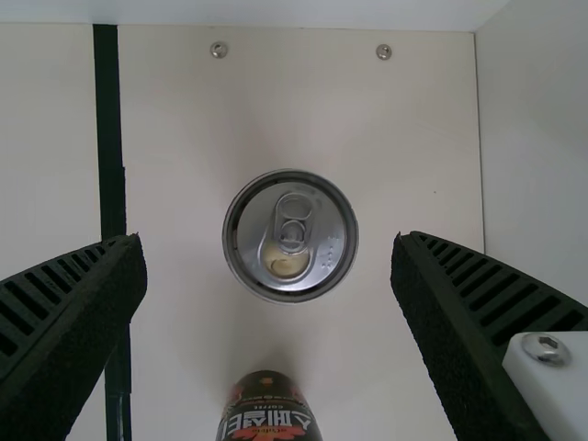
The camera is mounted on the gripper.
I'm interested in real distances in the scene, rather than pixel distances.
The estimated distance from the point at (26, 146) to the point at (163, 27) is 14.3 cm.
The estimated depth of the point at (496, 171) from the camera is 30.0 cm.
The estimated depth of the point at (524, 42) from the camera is 26.5 cm.
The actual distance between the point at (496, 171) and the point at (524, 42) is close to 9.7 cm.
